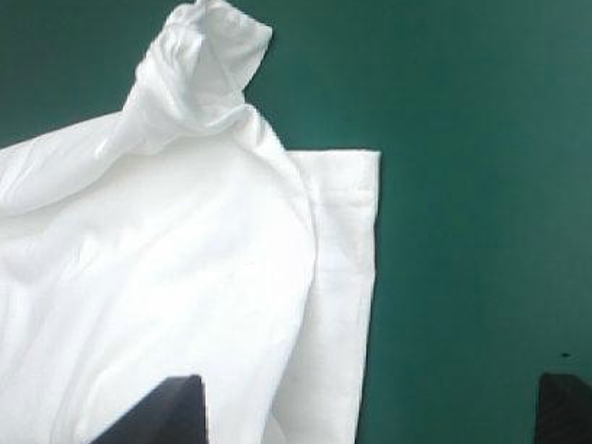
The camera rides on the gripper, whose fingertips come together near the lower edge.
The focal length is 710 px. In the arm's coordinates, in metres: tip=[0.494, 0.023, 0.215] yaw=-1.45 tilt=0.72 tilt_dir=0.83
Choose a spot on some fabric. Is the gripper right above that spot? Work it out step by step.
Fabric: pixel (113, 253)
Spot straight below the gripper: (557, 396)
Error right in the image ≈ -0.192 m
Error up in the image ≈ 0.055 m
Image right, in the arm's axes = (cos(yaw), sin(yaw)) = (cos(-1.45), sin(-1.45)) = (0.121, -0.993)
Image up, in the arm's axes = (-sin(yaw), cos(yaw)) = (0.993, 0.121)
Move = error right · image right + error up · image up = -0.192 · (0.121, -0.993) + 0.055 · (0.993, 0.121) = (0.031, 0.197) m
Target = tip + move = (0.494, 0.023) + (0.031, 0.197) = (0.525, 0.220) m
Distance to move = √(0.031² + 0.197²) = 0.199 m
Lined up (within 0.02 m)? 0.199 ≥ 0.02, so no
